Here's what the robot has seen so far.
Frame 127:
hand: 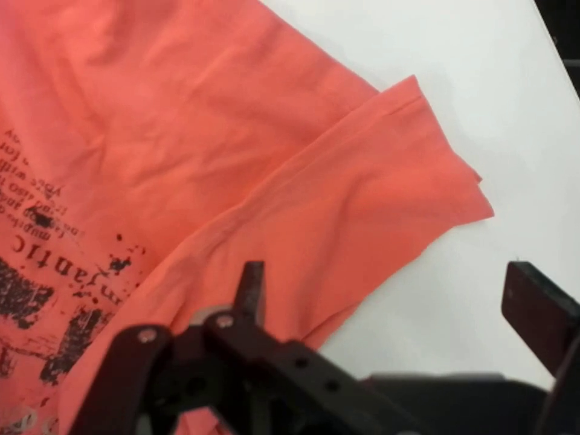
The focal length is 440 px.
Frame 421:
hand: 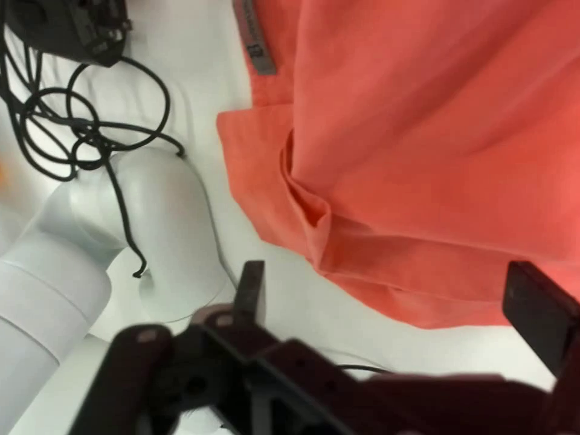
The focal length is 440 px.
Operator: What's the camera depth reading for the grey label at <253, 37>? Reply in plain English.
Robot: Depth: 23.6 centimeters.
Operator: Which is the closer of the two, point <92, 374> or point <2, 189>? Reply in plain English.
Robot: The closer one is point <2, 189>.
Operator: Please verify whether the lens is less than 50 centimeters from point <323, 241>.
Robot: Yep
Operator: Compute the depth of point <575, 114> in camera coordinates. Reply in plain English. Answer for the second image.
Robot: The depth is 18.9 centimeters.
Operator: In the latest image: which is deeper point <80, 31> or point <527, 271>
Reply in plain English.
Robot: It would be point <80, 31>.
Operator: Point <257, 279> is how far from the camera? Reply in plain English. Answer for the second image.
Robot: 13.9 centimeters from the camera.
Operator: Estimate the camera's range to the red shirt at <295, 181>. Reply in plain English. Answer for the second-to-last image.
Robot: Looks like 25.4 centimeters.
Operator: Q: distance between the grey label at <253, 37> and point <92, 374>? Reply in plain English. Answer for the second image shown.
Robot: 49.5 centimeters
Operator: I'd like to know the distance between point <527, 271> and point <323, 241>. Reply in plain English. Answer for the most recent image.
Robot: ~12.7 centimeters
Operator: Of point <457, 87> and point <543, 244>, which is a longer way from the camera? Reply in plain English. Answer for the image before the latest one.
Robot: Point <543, 244> lies farther out.
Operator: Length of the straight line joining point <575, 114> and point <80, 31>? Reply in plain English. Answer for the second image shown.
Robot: About 24.8 centimeters apart.
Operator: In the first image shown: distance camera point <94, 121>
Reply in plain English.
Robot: Roughly 24.1 centimeters.
